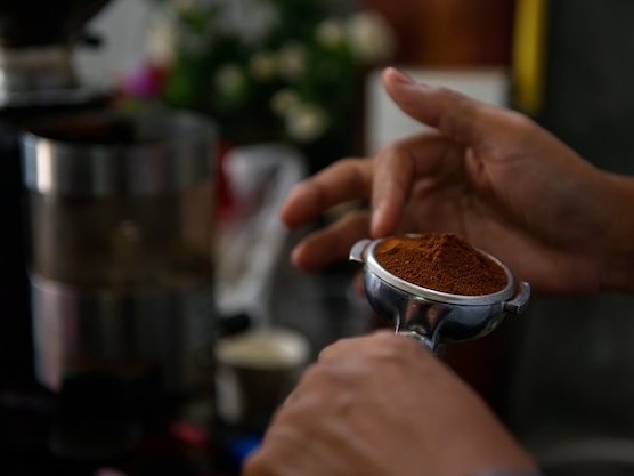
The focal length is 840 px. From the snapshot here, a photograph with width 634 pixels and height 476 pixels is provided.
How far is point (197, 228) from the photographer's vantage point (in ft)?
3.00

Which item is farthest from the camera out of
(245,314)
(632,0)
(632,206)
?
(632,0)

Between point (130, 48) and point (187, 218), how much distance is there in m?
1.33

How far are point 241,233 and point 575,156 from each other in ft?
2.77

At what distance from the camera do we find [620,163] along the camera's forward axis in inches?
62.7

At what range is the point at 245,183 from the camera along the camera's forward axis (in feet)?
5.15

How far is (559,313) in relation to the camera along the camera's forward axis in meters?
1.71

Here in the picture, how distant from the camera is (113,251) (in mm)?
858

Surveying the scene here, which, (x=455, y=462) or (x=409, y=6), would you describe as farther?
(x=409, y=6)

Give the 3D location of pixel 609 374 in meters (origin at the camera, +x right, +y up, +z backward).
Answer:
(0.60, -0.28, -1.71)

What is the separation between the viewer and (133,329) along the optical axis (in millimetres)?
820

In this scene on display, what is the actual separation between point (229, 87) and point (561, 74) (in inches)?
25.5

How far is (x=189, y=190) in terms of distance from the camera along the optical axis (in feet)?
2.86

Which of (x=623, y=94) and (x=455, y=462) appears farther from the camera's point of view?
(x=623, y=94)

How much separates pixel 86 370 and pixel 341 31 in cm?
103

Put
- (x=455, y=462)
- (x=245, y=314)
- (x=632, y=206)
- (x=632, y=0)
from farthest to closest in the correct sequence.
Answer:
(x=632, y=0) > (x=245, y=314) > (x=632, y=206) > (x=455, y=462)

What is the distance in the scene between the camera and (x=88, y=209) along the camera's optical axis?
2.77 feet

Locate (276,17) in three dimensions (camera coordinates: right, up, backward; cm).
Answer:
(-8, 46, -174)

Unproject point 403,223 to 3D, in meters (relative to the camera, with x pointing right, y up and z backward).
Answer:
(0.08, 0.01, -0.78)

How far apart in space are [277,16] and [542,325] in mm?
847

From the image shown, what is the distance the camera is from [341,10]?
189 cm

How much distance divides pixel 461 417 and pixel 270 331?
0.78m

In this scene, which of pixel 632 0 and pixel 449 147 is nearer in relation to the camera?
pixel 449 147
